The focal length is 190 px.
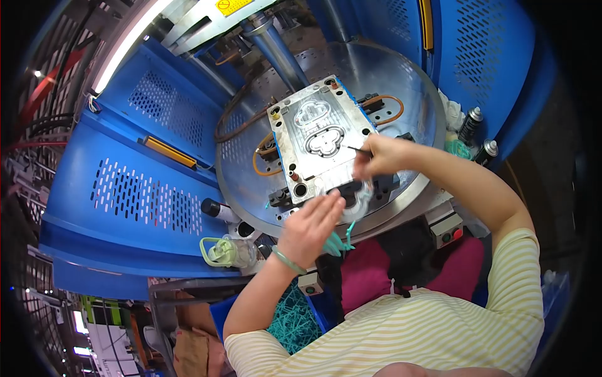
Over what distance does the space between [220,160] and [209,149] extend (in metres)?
0.145

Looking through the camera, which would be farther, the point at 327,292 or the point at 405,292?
the point at 327,292

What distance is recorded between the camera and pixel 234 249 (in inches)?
25.86

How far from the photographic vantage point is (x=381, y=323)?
0.785 ft

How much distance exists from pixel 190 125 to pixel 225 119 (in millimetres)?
205

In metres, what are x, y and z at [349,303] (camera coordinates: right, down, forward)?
(0.182, 0.353, 0.535)

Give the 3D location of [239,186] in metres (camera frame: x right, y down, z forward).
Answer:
(-0.224, -0.034, 0.778)

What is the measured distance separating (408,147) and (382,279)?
0.462m

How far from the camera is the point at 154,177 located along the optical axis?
60.7cm

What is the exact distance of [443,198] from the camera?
1.695 ft

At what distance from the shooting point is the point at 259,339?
277 mm

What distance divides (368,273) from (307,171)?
0.406m

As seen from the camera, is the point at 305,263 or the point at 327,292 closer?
the point at 305,263

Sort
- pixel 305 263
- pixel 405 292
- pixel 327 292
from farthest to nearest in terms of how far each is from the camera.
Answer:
pixel 327 292 > pixel 405 292 > pixel 305 263

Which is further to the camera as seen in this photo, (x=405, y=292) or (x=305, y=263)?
(x=405, y=292)

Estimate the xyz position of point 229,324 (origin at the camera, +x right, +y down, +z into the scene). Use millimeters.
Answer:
(-130, 266, 312)

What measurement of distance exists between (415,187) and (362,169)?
0.972 feet

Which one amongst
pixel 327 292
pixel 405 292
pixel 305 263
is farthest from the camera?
pixel 327 292

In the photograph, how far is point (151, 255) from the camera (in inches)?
20.02

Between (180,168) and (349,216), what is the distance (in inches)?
29.28

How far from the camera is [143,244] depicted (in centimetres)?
49.0

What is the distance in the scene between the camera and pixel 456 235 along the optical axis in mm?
481

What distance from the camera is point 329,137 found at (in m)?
0.456
